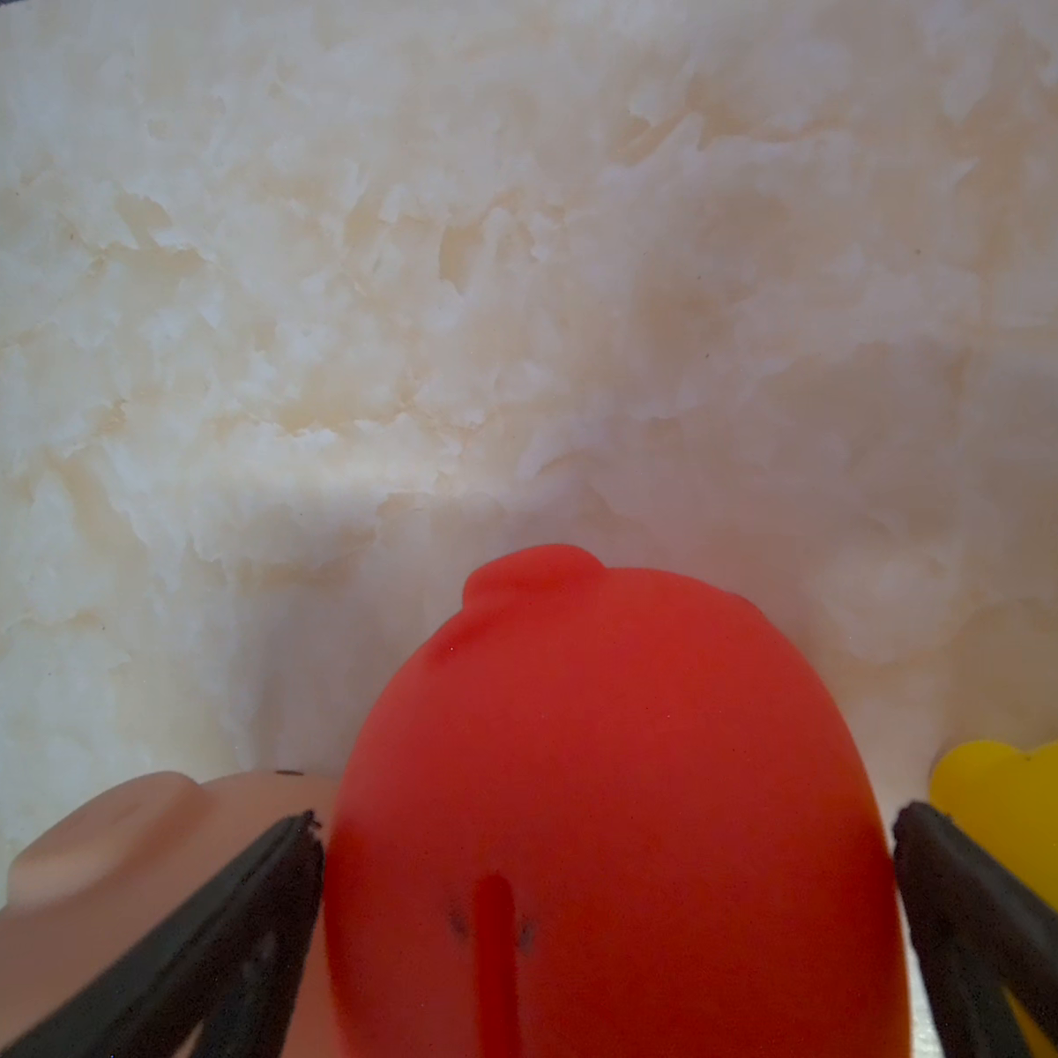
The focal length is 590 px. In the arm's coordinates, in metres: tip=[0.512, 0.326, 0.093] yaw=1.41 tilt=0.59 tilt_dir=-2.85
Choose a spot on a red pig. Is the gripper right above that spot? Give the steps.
Red pig: at (606, 779)
Where the gripper would land: (608, 847)
Error right in the image: about 0.005 m
Error up in the image: about 0.016 m
Image right, in the arm's axes = (cos(yaw), sin(yaw)) = (cos(1.41), sin(1.41)) = (0.160, 0.987)
Image up, in the arm's axes = (-sin(yaw), cos(yaw)) = (-0.987, 0.160)
Move = error right * image right + error up * image up = 0.005 * (0.160, 0.987) + 0.016 * (-0.987, 0.160) = (-0.015, 0.007) m
Goal = tip + move = (0.512, 0.326) + (-0.015, 0.007) = (0.497, 0.333) m
Distance to move = sqrt((-0.015)^2 + 0.007^2) = 0.017 m
Lined up (within 0.02 m)? 0.017 < 0.02, so yes
